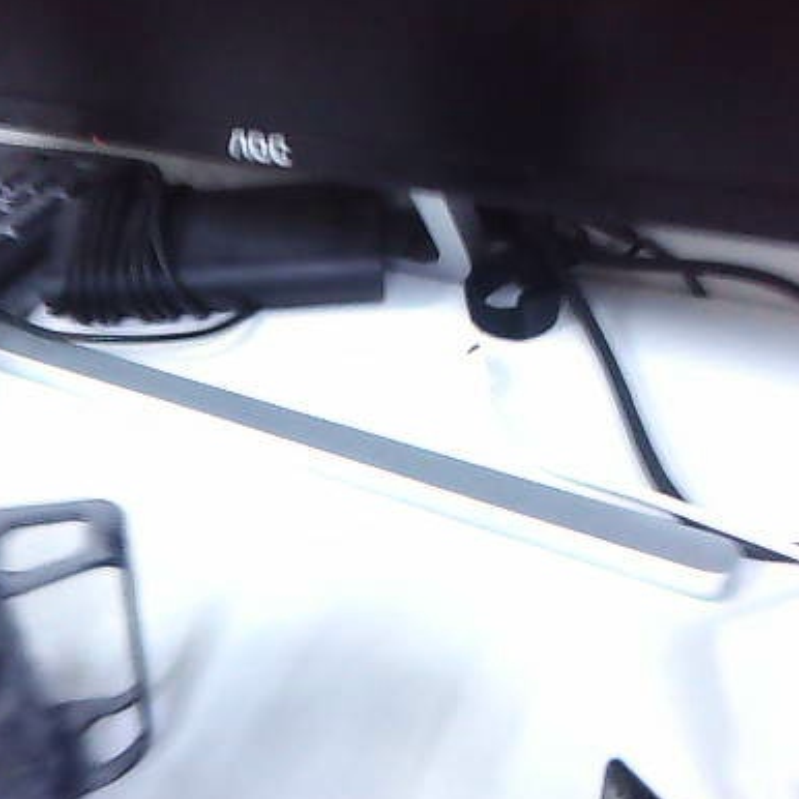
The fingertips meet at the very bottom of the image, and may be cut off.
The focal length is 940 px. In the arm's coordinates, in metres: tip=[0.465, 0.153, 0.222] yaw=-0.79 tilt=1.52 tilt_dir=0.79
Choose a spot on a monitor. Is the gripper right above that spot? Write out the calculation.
Monitor: at (756, 77)
Where the gripper would land: below the picture
Gap right in the picture ≈ 0.113 m
Gap up in the picture ≈ 0.179 m
Picture right, in the arm's axes = (cos(yaw), sin(yaw)) = (cos(-0.79), sin(-0.79)) = (0.704, -0.710)
Picture up, in the arm's axes = (-sin(yaw), cos(yaw)) = (0.710, 0.704)
Move = gap right × picture right + gap up × picture up = 0.113 × (0.704, -0.710) + 0.179 × (0.710, 0.704) = (0.207, 0.046) m
Goal = tip + move = (0.465, 0.153) + (0.207, 0.046) = (0.672, 0.199) m
Distance to move = √(0.207² + 0.046²) = 0.212 m
Lined up (within 0.02 m)? 0.212 ≥ 0.02, so no
